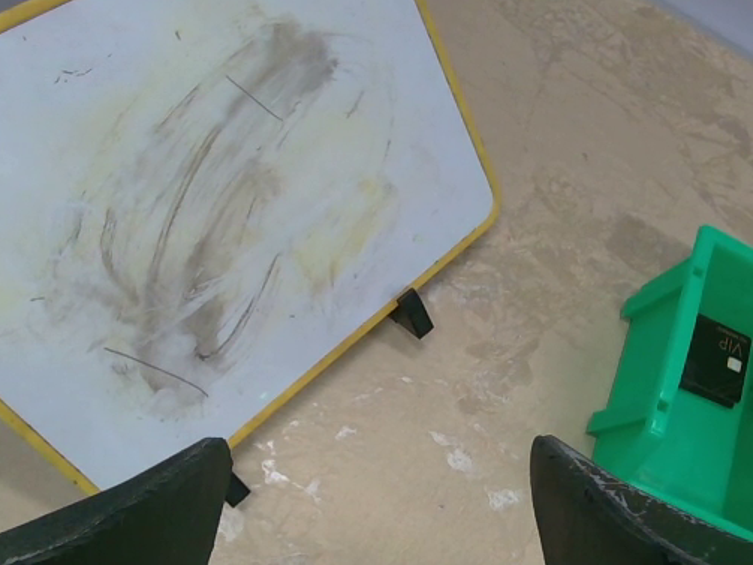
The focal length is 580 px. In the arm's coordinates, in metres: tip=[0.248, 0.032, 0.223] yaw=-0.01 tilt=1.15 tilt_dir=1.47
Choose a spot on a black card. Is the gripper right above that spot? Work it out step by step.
Black card: pixel (717, 361)
Spot straight below the gripper: (323, 498)
Offset right in the picture: about 0.277 m
Offset up in the picture: about 0.097 m
Picture right, in the arm's axes = (cos(yaw), sin(yaw)) = (cos(-0.01), sin(-0.01)) = (1.000, -0.010)
Picture up, in the arm's axes = (-sin(yaw), cos(yaw)) = (0.010, 1.000)
Move = offset right * picture right + offset up * picture up = 0.277 * (1.000, -0.010) + 0.097 * (0.010, 1.000) = (0.278, 0.094) m
Goal = tip + move = (0.248, 0.032) + (0.278, 0.094) = (0.526, 0.126) m
Length of the move = sqrt(0.278^2 + 0.094^2) = 0.293 m
Lined up (within 0.02 m)? 0.293 >= 0.02, so no
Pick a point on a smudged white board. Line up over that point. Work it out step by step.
Smudged white board: pixel (187, 182)
Spot straight below the gripper: (323, 498)
Offset right in the picture: about -0.076 m
Offset up in the picture: about 0.139 m
Picture right, in the arm's axes = (cos(yaw), sin(yaw)) = (cos(-0.01), sin(-0.01)) = (1.000, -0.010)
Picture up, in the arm's axes = (-sin(yaw), cos(yaw)) = (0.010, 1.000)
Move = offset right * picture right + offset up * picture up = -0.076 * (1.000, -0.010) + 0.139 * (0.010, 1.000) = (-0.075, 0.140) m
Goal = tip + move = (0.248, 0.032) + (-0.075, 0.140) = (0.173, 0.172) m
Length of the move = sqrt((-0.075)^2 + 0.140^2) = 0.159 m
Lined up before moving (within 0.02 m)? 0.159 >= 0.02, so no
